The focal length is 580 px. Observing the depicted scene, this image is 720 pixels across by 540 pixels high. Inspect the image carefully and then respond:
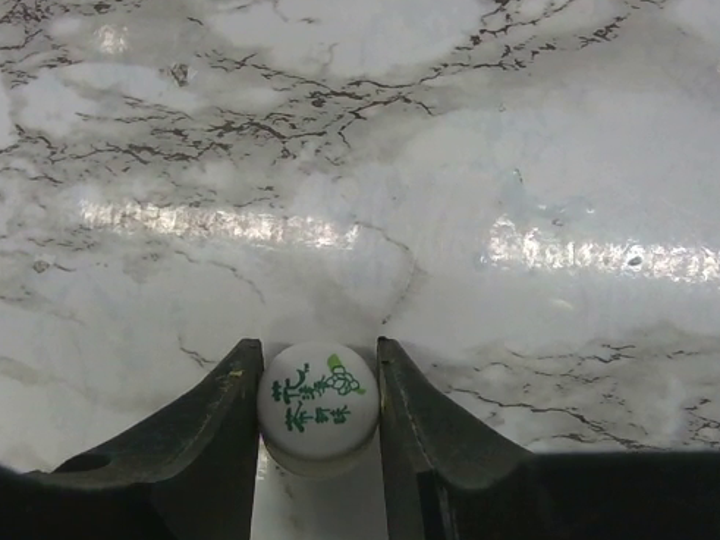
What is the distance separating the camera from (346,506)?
152 millimetres

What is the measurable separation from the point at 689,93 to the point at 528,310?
0.223 feet

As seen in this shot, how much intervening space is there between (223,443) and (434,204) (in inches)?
3.36

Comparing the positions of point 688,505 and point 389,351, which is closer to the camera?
point 688,505

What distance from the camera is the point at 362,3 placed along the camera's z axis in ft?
0.521

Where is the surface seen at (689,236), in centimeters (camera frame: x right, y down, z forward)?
(8.2, -0.8, 14.5)

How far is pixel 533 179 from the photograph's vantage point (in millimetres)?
151

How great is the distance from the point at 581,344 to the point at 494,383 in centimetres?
2.4

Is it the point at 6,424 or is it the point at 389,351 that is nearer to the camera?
the point at 389,351

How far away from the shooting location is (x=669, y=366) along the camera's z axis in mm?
144

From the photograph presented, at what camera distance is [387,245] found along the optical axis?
15.4cm

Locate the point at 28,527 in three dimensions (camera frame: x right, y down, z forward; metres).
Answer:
(-0.026, 0.020, 0.043)

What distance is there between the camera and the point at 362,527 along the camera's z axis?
151 mm

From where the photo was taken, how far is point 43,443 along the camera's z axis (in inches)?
6.46

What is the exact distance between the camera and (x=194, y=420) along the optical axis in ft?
0.304

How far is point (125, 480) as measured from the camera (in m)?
0.066

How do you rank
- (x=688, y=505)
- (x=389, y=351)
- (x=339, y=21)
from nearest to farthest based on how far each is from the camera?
(x=688, y=505)
(x=389, y=351)
(x=339, y=21)

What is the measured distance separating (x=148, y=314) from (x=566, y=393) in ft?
0.378

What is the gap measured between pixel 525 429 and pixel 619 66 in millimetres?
96

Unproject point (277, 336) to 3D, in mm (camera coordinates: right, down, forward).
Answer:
(-22, 18, 157)

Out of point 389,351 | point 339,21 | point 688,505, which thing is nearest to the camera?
point 688,505

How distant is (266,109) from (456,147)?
0.054 meters

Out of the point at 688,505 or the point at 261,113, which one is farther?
the point at 261,113
